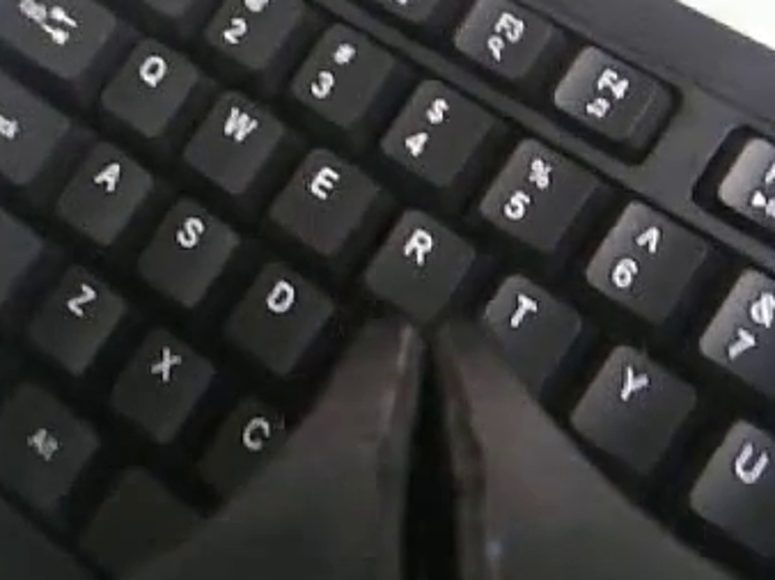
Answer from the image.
What forward distance along the tool axis separates the fingertips from the keyboard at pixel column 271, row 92? [centimeters] Number only.

8.1

Camera view: the keyboard left or right of the gripper?

left

camera view, up or down, to get the fingers pointed at the keyboard

up

